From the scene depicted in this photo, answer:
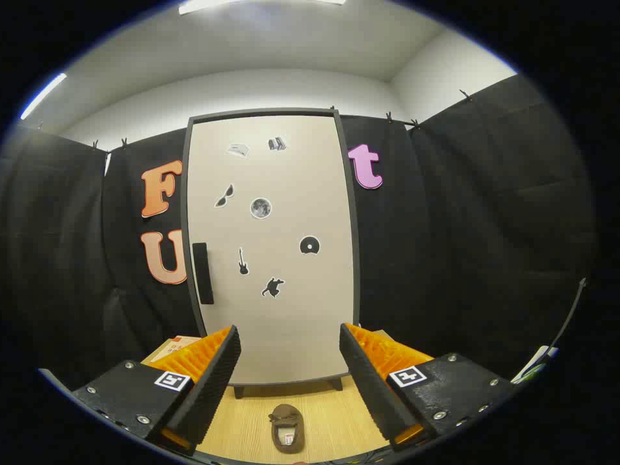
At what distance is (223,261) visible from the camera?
1.317ft

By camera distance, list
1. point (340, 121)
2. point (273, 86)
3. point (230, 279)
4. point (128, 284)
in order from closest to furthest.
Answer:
point (230, 279) < point (340, 121) < point (128, 284) < point (273, 86)

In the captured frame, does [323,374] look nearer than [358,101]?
Yes

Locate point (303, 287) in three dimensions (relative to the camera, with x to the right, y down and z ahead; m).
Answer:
(-0.011, 0.132, 0.433)

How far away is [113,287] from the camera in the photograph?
738 mm

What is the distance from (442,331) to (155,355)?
1.474 m

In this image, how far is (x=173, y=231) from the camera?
33.74 inches

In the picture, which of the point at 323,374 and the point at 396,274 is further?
the point at 396,274

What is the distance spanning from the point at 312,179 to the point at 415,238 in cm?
85.7

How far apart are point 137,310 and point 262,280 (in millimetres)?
979

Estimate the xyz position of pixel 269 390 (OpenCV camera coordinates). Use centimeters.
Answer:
(-11.1, 58.3, 48.9)

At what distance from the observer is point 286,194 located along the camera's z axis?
431mm

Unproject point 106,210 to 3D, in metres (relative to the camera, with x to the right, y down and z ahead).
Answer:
(-1.140, -0.168, 0.779)

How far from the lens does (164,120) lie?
937 millimetres

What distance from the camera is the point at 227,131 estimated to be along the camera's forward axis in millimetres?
413

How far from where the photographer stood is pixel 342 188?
45.5 centimetres

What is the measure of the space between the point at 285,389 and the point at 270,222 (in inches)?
23.91

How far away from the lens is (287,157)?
0.435m

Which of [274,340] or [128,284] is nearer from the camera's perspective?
[274,340]

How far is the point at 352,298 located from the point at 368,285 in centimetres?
61.9

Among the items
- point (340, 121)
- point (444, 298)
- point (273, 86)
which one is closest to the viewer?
point (340, 121)

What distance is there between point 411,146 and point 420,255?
0.746 meters

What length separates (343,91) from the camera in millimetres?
1182
